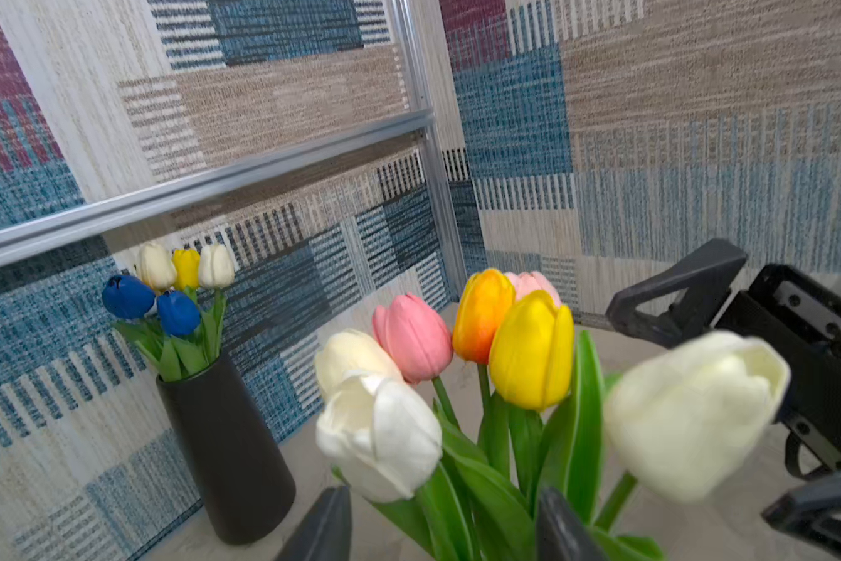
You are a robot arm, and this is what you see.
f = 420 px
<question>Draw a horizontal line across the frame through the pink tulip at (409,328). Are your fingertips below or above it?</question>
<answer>below</answer>
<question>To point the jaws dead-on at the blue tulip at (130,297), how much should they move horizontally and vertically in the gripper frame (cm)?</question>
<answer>left 27 centimeters and down 11 centimeters</answer>
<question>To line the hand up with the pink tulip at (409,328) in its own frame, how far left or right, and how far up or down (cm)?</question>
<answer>left 1 centimeter / down 3 centimeters</answer>
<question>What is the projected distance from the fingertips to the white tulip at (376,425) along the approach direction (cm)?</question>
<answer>3 centimeters</answer>
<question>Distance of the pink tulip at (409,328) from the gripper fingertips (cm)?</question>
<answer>11 centimeters</answer>
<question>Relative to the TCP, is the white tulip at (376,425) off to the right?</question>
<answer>no</answer>
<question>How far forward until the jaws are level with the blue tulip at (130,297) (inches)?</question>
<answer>11 inches</answer>
